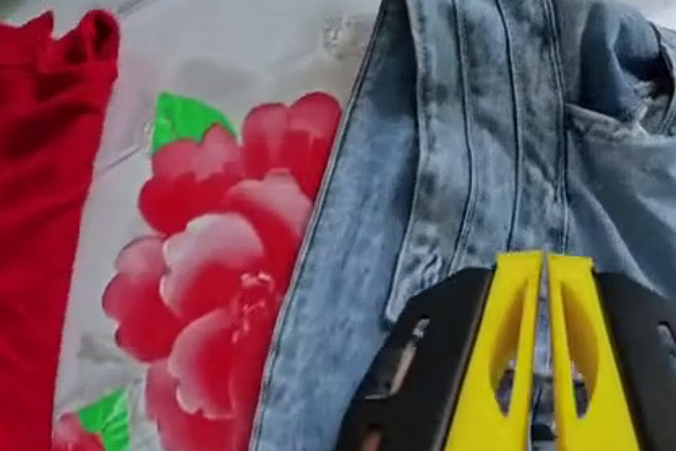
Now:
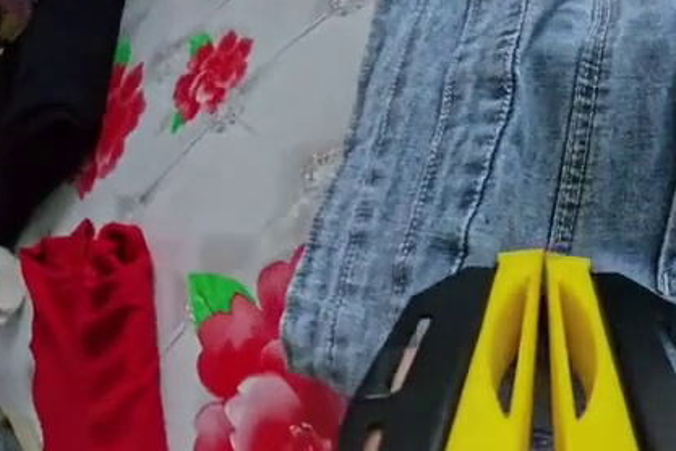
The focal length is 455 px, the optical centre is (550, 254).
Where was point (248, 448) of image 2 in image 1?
[181, 295]
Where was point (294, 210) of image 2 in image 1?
[308, 59]
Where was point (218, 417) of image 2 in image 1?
[150, 255]
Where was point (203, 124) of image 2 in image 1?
out of view
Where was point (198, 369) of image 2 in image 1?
[141, 197]
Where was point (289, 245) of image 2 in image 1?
[293, 92]
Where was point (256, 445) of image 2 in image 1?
[193, 292]
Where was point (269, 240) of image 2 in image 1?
[271, 81]
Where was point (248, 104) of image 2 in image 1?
out of view
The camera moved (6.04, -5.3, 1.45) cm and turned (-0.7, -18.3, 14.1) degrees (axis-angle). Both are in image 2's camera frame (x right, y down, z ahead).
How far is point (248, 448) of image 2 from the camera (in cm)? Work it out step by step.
Same point in image 1: (181, 295)
Lens distortion: too large to triangulate
Depth ≈ 19.6 cm
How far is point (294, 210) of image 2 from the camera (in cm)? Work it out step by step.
Same point in image 1: (308, 59)
Lens distortion: too large to triangulate
Depth ≈ 21.8 cm
